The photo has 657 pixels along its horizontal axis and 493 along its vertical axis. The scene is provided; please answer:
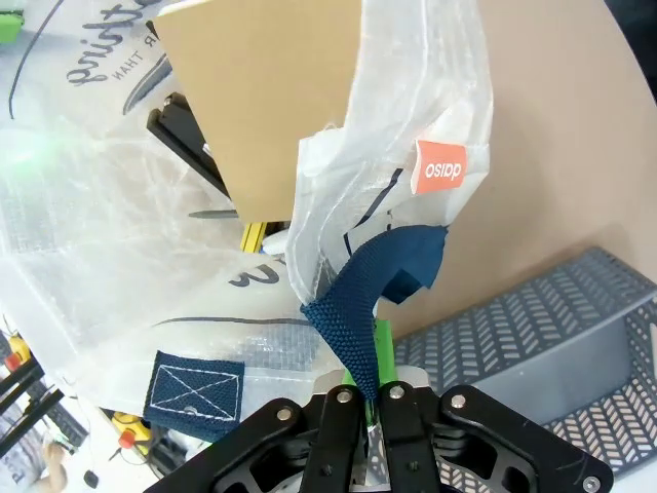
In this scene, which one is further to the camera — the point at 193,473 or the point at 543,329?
the point at 543,329

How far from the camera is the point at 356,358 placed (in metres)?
0.108

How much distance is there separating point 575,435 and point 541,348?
0.962 feet

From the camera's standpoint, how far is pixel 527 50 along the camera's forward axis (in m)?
0.272

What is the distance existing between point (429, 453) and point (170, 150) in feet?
1.044

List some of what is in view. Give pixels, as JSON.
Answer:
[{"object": "navy strap", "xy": [359, 302]}, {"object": "notebook", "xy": [262, 92]}]

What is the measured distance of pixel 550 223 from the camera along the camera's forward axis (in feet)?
1.051

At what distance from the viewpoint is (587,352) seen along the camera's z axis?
35.3cm

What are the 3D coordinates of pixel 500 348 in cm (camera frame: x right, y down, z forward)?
(14.1, 7.8, 28.0)

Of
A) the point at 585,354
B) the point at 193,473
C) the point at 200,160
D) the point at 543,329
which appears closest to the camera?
the point at 193,473

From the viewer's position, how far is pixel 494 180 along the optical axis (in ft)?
1.053

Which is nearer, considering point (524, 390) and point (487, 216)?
point (487, 216)

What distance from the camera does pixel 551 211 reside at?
316mm

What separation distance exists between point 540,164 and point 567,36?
0.131 metres

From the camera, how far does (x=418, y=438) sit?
3.15 inches

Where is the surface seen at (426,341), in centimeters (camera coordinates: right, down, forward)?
(9.8, 8.9, 36.3)

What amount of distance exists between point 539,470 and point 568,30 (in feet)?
1.195

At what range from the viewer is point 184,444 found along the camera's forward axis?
0.766 m
